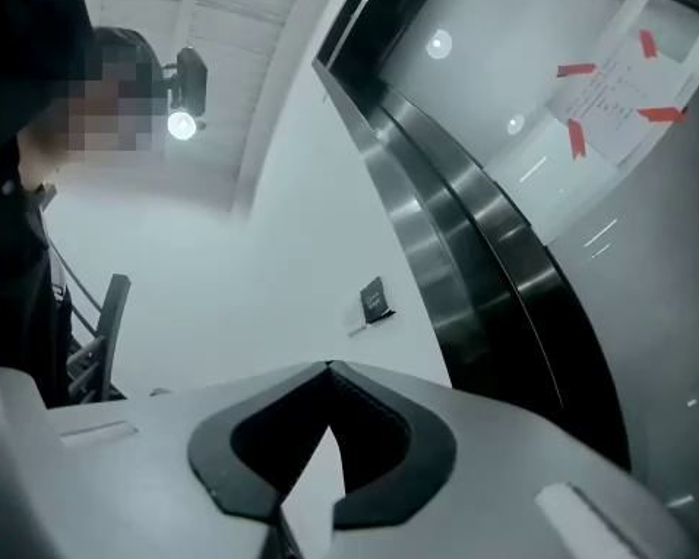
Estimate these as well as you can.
Work out how far point (160,221) is from the camera's viewpoint.
Options: 336 cm | 541 cm
-> 336 cm
What is the depth value of point (154,218)?
Options: 331 cm | 585 cm
-> 331 cm
Ranking point (331,65) and point (170,145) by distance from the camera, which comes out farther?
Options: point (170,145) | point (331,65)
-> point (170,145)
Point (253,82) is further than point (322,229) by how much?
Options: 152 cm | 220 cm
-> 220 cm
From where this photo was taken, how far away is point (402,290)?
Options: 47 cm | 89 cm
-> 47 cm
